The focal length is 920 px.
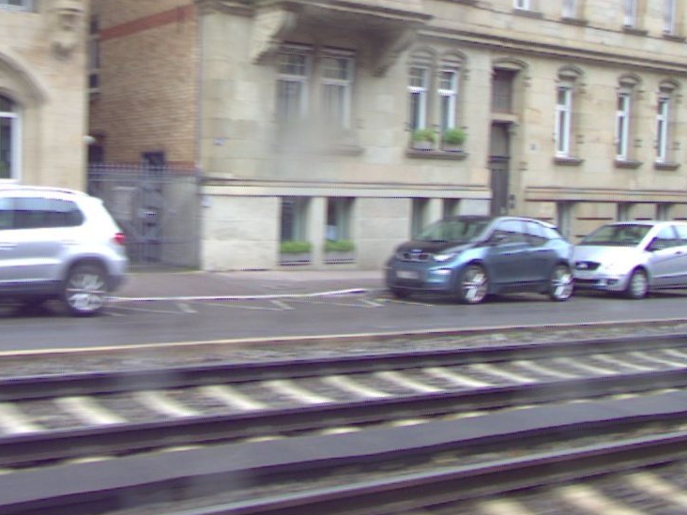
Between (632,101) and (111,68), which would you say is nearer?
(111,68)

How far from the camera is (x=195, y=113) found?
19.1 meters

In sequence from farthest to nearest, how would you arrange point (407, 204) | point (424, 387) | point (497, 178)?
1. point (497, 178)
2. point (407, 204)
3. point (424, 387)

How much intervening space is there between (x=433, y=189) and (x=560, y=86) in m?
6.10

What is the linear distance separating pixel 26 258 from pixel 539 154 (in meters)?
17.5

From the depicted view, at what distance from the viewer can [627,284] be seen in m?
20.7

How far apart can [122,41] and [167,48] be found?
2.03 meters

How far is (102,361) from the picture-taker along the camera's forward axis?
303 inches

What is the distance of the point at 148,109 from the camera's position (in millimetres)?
20508

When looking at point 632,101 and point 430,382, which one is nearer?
point 430,382

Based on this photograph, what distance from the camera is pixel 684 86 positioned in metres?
30.7

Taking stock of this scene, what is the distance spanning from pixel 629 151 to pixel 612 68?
2.44m

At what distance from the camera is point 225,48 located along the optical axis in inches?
745

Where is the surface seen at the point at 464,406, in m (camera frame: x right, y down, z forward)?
(0.87, 1.10, 7.53)

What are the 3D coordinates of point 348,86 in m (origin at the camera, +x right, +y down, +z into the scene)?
(0.06, -3.74, 21.54)

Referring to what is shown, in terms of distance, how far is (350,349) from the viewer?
29.4 ft

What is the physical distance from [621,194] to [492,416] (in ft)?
77.1

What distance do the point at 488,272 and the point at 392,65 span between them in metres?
6.75

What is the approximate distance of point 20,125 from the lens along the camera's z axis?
1632cm

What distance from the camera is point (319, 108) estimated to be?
21379mm

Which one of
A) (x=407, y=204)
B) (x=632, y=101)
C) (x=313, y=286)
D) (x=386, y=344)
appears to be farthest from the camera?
(x=632, y=101)

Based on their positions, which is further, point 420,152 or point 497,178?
point 497,178

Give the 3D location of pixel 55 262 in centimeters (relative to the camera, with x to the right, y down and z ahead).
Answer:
(-377, 7, 1173)
